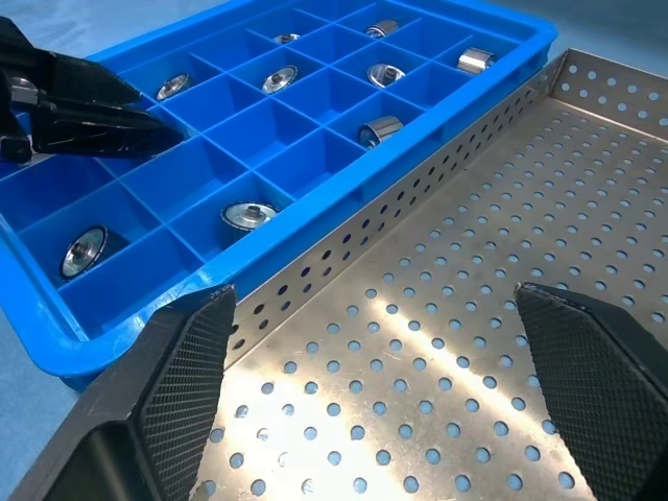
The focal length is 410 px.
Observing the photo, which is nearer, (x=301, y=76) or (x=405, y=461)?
(x=405, y=461)

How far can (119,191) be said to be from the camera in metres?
0.24

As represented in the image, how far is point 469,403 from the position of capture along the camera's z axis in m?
0.20

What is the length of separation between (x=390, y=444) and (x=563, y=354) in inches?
5.00

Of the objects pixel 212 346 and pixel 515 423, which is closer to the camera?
pixel 212 346

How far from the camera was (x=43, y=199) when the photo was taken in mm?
257

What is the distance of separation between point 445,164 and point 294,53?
0.16 meters

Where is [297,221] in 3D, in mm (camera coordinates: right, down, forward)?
(-14, -13, 191)

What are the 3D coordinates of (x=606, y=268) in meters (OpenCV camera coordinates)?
(0.172, 0.012, 0.251)

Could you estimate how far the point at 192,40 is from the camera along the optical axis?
0.34 m

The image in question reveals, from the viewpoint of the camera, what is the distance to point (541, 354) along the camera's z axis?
91mm

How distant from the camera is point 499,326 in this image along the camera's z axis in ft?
0.74

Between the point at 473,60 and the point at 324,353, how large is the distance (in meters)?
0.26

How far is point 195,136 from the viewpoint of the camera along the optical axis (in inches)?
10.34

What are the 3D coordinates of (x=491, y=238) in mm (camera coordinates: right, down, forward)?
(105, -7, 263)

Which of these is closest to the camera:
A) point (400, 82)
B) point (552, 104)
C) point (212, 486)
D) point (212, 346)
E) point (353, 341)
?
point (212, 346)

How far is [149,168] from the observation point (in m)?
0.25

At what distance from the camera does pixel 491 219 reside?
27.3 cm

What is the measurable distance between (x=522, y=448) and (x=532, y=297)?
0.13 m

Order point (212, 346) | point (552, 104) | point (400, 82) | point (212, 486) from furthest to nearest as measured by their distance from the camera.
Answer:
point (552, 104), point (400, 82), point (212, 486), point (212, 346)

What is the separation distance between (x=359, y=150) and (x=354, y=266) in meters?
0.07

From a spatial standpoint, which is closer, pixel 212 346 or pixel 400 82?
pixel 212 346

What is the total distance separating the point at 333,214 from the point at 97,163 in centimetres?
15.9
